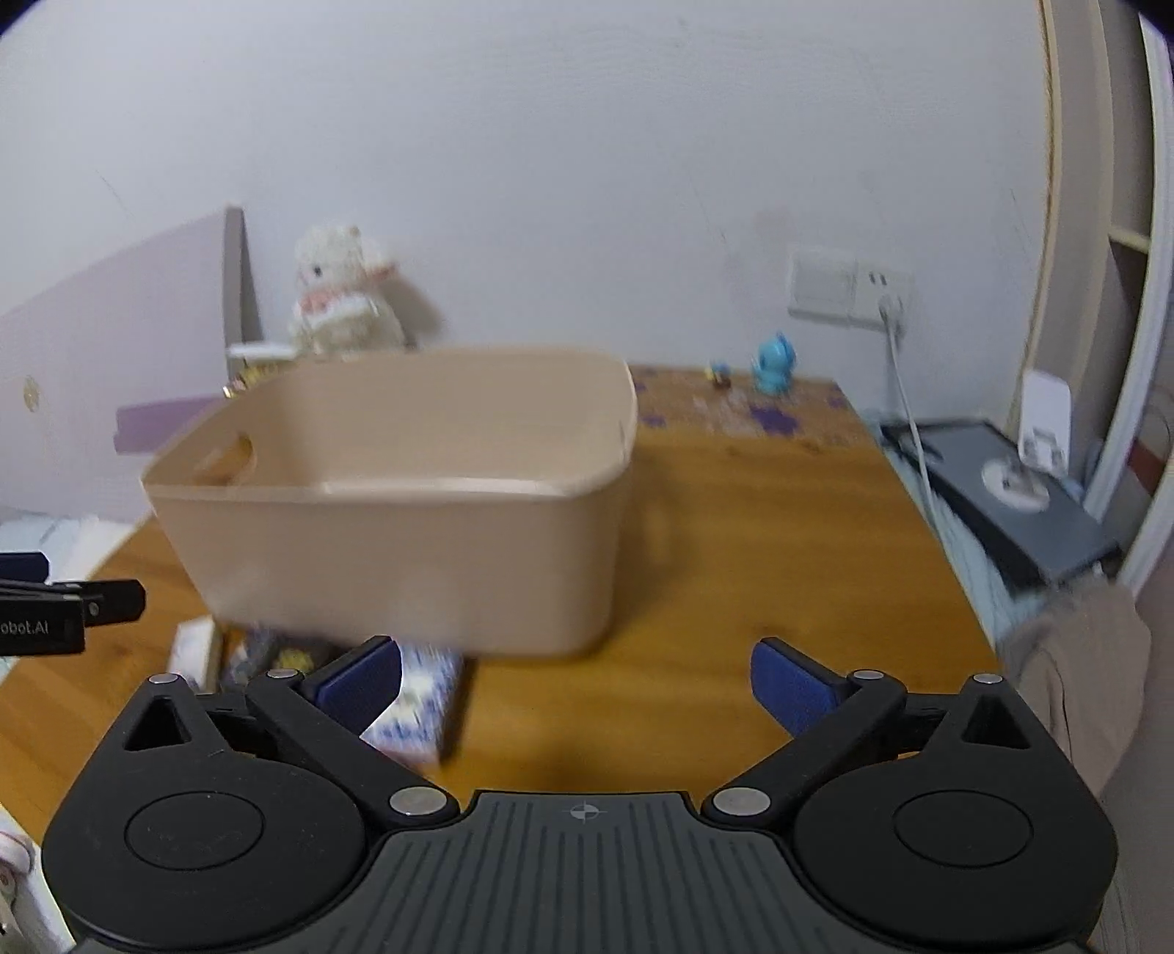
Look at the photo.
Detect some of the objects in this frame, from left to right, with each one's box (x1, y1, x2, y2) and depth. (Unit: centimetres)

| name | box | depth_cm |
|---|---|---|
| beige plastic bin | [143, 349, 637, 655] | 22.0 |
| small white box | [167, 616, 222, 693] | 27.5 |
| black packaged item | [220, 626, 343, 691] | 26.8 |
| white teddy bear | [290, 226, 406, 354] | 58.3 |
| blue toy figurine | [752, 333, 796, 396] | 61.1 |

